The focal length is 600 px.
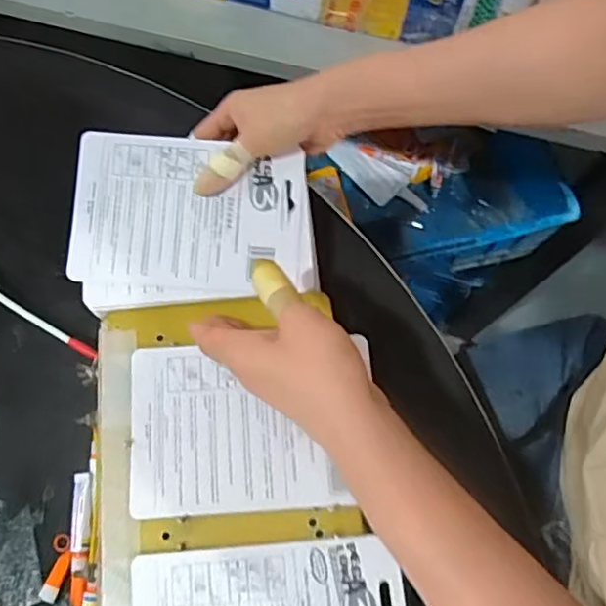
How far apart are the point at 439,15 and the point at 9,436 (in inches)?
19.30

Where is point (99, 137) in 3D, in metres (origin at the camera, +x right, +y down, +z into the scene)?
(-0.152, -0.124, 0.434)

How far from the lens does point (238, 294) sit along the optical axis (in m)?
0.428

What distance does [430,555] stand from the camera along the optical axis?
10.82 inches

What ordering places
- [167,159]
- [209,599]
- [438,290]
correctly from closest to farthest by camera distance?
[209,599]
[167,159]
[438,290]

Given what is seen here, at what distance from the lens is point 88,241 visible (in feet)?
1.398

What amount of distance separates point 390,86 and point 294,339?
7.82 inches

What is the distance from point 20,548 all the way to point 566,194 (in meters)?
0.669

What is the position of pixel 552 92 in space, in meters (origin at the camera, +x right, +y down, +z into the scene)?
(0.157, -0.133, 0.386)

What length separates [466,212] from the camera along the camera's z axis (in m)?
0.848

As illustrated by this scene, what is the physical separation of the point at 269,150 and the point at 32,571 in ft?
1.116

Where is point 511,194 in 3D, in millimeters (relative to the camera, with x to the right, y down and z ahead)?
(290, -152, 854)

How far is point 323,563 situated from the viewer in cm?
37.9

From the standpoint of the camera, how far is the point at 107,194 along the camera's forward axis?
1.414ft

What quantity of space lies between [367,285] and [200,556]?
24.1 centimetres

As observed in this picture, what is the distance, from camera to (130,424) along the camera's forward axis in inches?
15.76

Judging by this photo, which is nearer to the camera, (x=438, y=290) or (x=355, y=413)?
(x=355, y=413)

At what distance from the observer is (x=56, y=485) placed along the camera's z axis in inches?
16.80

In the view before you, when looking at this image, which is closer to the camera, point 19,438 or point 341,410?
point 341,410

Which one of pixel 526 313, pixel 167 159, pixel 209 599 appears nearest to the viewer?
pixel 209 599

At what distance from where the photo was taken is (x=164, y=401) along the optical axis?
407mm

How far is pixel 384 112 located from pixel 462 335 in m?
0.952

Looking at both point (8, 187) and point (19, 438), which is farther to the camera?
point (8, 187)
